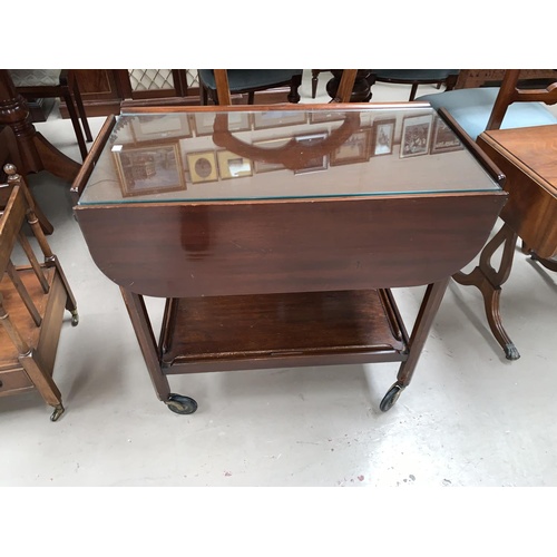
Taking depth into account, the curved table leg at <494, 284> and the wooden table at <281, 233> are 753 mm apart.
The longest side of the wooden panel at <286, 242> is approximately 643 mm.
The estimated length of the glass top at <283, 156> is 639 mm.
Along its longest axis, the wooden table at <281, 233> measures 688 mm.
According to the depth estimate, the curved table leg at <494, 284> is 1554 mm from the camera.
